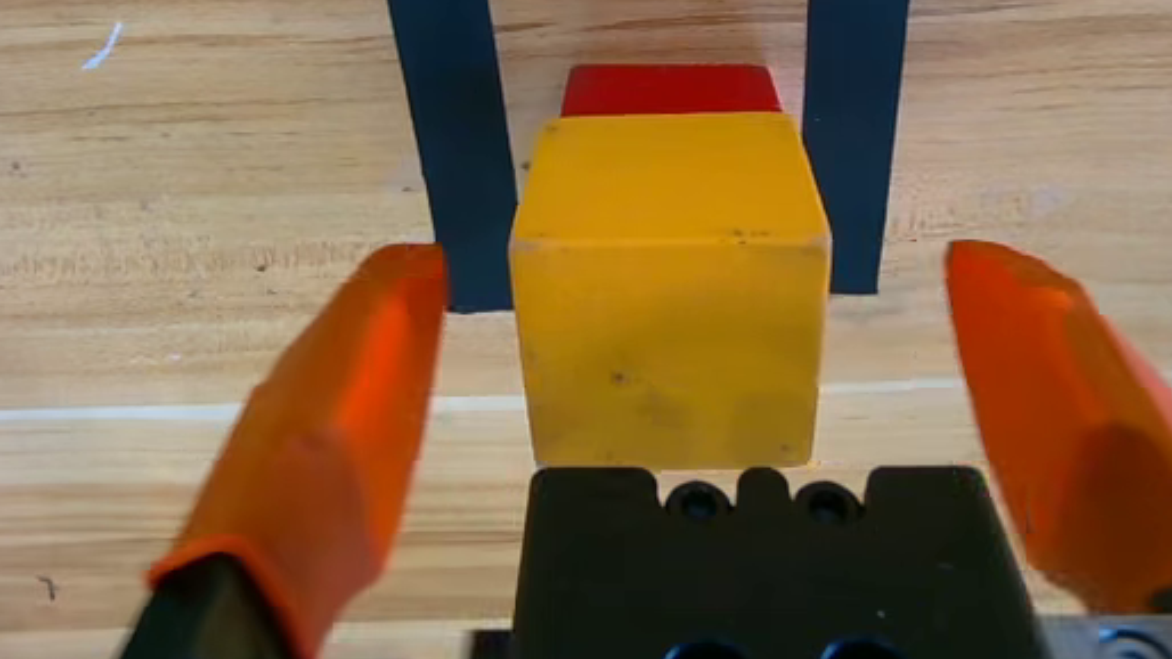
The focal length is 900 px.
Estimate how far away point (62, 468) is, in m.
0.24
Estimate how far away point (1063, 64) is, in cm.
18.1
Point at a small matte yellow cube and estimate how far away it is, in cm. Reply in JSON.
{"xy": [669, 249], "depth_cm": 10.9}
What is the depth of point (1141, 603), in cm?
9.6
